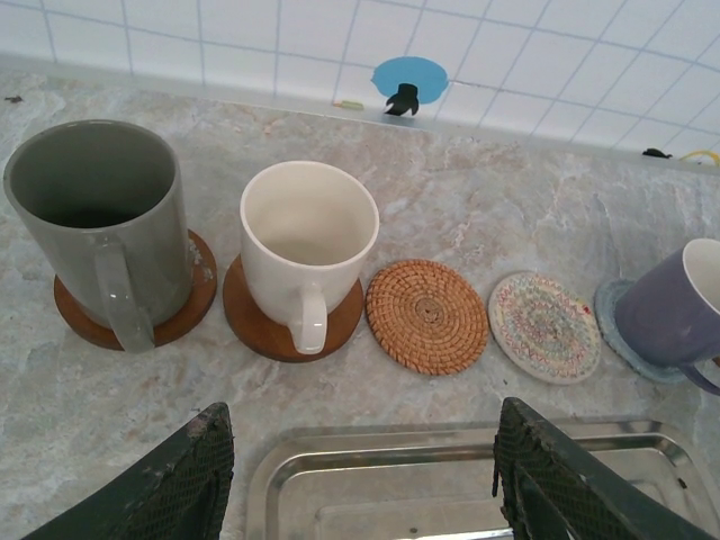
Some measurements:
**Question:** Does the grey mug located at 93,188 lie on the left-hand or right-hand side of the gripper?
**Answer:** left

**Question:** What is the two-direction offset between the gripper axis and the metal tray located at 384,486? In centimetres, please. A rough figure will do. Just the number. Positive means right and down.
**Answer:** 1, 19

**Question:** does the tool need to go right to center on the round patterned coaster located at 425,314
Answer yes or no.
**Answer:** Yes.

**Question:** Compute the distance between the fingertips and the white mug located at 308,216. In centimetres, please. A rough figure will do. Just the number.
**Answer:** 22

**Question:** Estimate how much forward motion is left before the fingertips draw level with the round patterned coaster located at 425,314. In centimetres, please. A rough figure will do. Just the number.
**Answer:** 24

